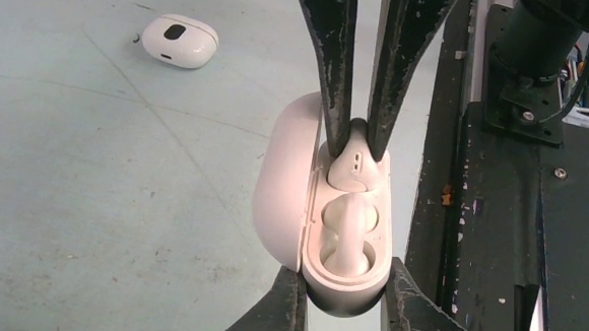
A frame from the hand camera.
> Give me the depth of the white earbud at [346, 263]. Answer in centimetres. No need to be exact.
approx. 11 centimetres
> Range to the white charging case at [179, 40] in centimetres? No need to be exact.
approx. 33 centimetres
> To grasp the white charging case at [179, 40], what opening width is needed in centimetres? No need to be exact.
approx. 5 centimetres
